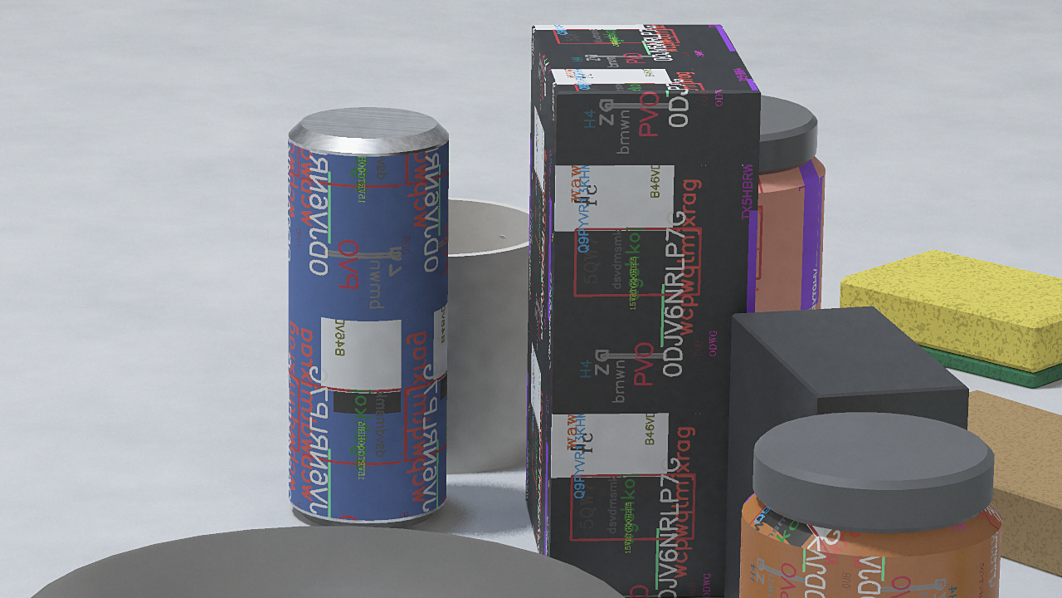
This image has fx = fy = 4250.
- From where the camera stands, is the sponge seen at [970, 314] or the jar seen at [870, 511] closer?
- The jar.
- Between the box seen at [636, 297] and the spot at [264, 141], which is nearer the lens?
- The box seen at [636, 297].
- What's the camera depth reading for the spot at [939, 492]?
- 3.8 ft.
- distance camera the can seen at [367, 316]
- 4.6 ft.
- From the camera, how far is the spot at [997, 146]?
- 6.4 ft.
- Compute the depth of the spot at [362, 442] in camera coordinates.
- 4.6 ft.
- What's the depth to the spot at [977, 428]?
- 4.8 ft.
